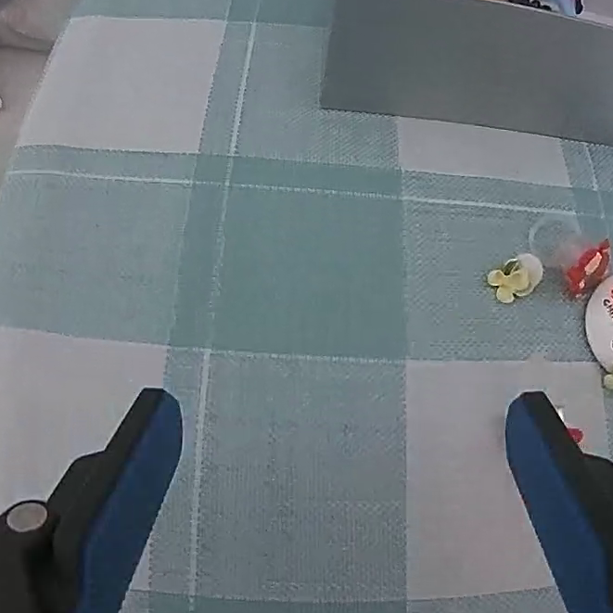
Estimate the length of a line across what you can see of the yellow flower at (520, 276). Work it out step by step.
True size ≈ 2.0 cm
Edges: (491, 291), (543, 265)
Apparent size = √((543 - 491)² + (291 - 265)²) = 58 px
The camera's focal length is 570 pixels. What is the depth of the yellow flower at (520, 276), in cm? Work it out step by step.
Depth = focal length × true size / apparent size = 570 × 2.0 / 58 = 19.7 cm
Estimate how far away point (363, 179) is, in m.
0.20
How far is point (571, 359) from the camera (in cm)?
18.1
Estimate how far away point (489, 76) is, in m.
0.19
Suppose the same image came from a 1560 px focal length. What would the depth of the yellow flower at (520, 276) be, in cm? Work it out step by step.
Depth = focal length × true size / apparent size = 1560 × 2.0 / 58 = 53.8 cm
